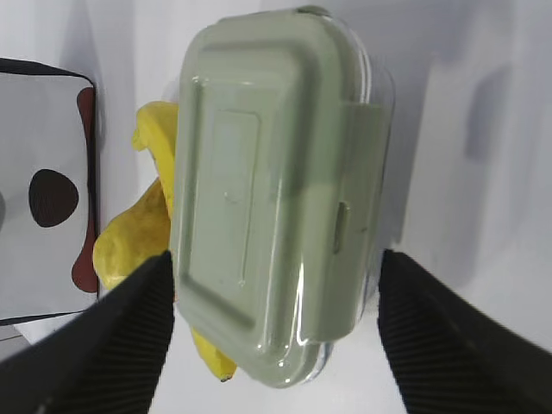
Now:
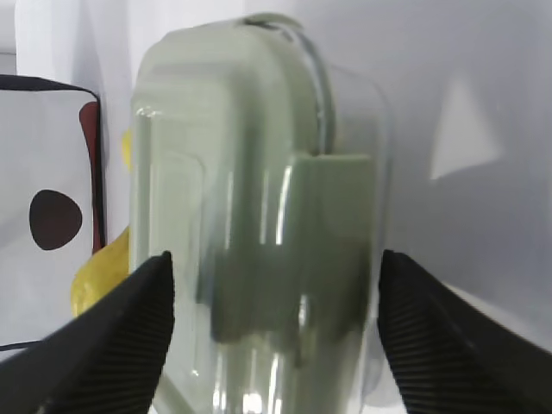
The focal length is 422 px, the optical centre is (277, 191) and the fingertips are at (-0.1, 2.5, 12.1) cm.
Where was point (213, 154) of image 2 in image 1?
[270, 110]
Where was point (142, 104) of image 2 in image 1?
[196, 74]
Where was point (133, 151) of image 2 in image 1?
[183, 114]
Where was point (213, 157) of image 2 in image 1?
[270, 112]
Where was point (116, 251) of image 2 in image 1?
[138, 212]
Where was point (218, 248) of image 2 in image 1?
[272, 178]
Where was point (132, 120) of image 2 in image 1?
[182, 89]
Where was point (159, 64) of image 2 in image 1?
[214, 43]
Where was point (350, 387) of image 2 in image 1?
[360, 286]
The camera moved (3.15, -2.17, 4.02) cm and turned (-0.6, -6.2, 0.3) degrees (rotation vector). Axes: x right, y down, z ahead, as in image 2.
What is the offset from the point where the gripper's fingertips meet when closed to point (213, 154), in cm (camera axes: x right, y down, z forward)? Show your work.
Match in image 1: (270, 110)
Lens distortion: small
With the camera's turn undone = (270, 110) rotated by (0.6, 6.2, -0.3) degrees = (315, 105)
Parallax in x = 315 - 213 = 102 px
Pixels from centre = 315 - 277 = 38 px
Depth = (focal length · move right - pixels from centre · move ahead) / parallax = (422 · 3.15 - 38 · 4.02) / 102 = (1329.3 - 152.76) / 102 = 1176.54 / 102 = 11.5 cm
Right of the camera = (x - centre x) · depth / focal length = (213 - 277) · 11.5 / 422 = -1.7 cm
Down from the camera = (y - centre y) · depth / focal length = (154 - 191) · 11.5 / 422 = -1.0 cm
Offset = (right, down, depth) - fingertips = (-1.7, -1.0, 11.5) - (-0.1, 2.5, 12.1) = (-1.6, -3.5, -0.6) cm
Is that point where the fingertips would close? no
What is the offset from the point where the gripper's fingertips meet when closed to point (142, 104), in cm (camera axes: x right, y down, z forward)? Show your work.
Match in image 1: (196, 74)
Lens distortion: small
With the camera's turn undone = (196, 74) rotated by (0.6, 6.2, -0.3) degrees = (242, 71)
Parallax in x = 242 - 142 = 100 px
Pixels from centre = 242 - 277 = -35 px
Depth = (focal length · move right - pixels from centre · move ahead) / parallax = (422 · 3.15 - (-35) · 4.02) / 100 = (1329.3 - (-140.7)) / 100 = 1470 / 100 = 14.7 cm
Right of the camera = (x - centre x) · depth / focal length = (142 - 277) · 14.7 / 422 = -4.7 cm
Down from the camera = (y - centre y) · depth / focal length = (104 - 191) · 14.7 / 422 = -3.0 cm
Offset = (right, down, depth) - fingertips = (-4.7, -3.0, 14.7) - (-0.1, 2.5, 12.1) = (-4.6, -5.5, 2.6) cm
Is that point where the fingertips would close? no
